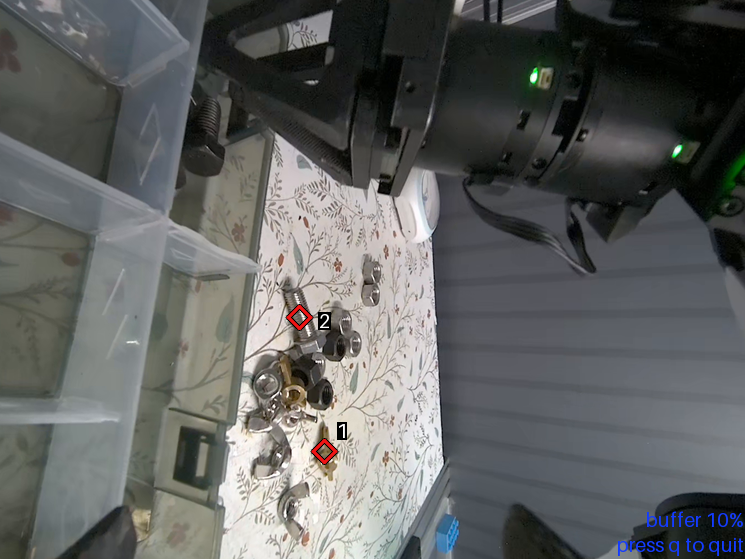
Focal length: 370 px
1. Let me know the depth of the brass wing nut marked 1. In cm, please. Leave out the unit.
33.9
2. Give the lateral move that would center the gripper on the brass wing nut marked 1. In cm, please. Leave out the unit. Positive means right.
1.0
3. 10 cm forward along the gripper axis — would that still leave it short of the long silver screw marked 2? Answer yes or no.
Yes.
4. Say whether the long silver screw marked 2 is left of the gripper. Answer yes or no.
Yes.
